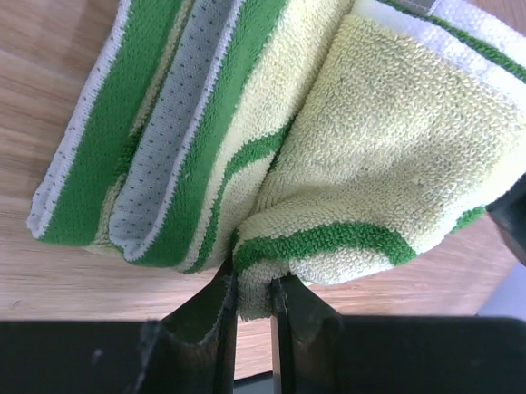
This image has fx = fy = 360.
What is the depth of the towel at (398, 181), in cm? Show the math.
True size ≈ 7.6 cm
Opposite edges: (292, 128), (472, 218)
Apparent size = √((472 − 292)² + (218 − 128)²) = 201 px
Distance from the camera = focal length × true size / apparent size = 360 × 7.6 / 201 = 13.6 cm
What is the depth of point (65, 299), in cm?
11.6
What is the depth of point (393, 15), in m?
0.12
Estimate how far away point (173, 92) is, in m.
0.10
